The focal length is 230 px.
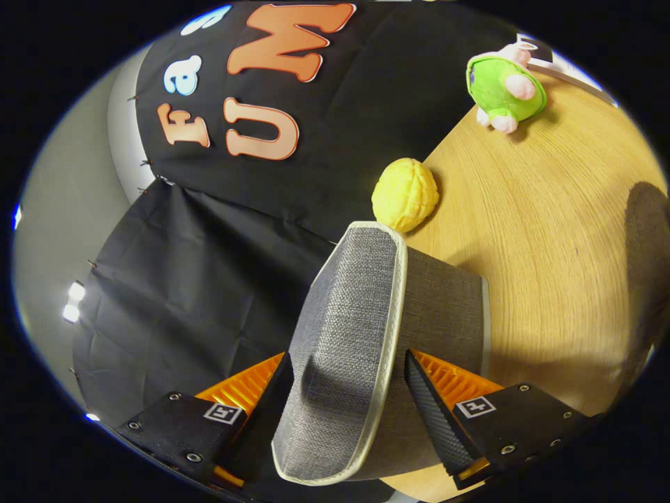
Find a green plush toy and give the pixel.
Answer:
(506,87)

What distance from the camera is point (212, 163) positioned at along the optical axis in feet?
3.021

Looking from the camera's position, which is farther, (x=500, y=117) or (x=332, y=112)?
(x=332, y=112)

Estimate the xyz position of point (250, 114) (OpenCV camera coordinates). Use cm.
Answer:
(-30.1, -55.3, 62.5)

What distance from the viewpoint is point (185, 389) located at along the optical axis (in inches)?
24.27

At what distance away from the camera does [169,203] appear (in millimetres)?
1066

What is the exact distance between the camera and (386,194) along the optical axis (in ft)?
1.357

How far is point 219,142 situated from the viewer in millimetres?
782

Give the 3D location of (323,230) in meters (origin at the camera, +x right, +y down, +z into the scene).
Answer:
(-0.058, -0.118, 1.137)

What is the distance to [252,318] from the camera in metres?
0.844

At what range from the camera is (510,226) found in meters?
0.218

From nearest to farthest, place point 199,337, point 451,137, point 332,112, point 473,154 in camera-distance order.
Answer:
point 473,154 < point 451,137 < point 332,112 < point 199,337

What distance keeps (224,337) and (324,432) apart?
0.853m

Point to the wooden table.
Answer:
[555,230]

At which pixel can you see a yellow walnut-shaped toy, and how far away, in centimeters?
(405,193), 38.3 centimeters

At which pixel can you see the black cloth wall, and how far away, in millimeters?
(192, 279), 875 millimeters

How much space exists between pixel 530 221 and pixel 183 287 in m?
1.141

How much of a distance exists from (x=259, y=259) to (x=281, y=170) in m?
0.455

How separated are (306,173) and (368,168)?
0.256 meters

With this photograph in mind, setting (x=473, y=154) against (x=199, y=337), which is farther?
(x=199, y=337)

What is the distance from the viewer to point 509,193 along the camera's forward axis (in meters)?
0.229
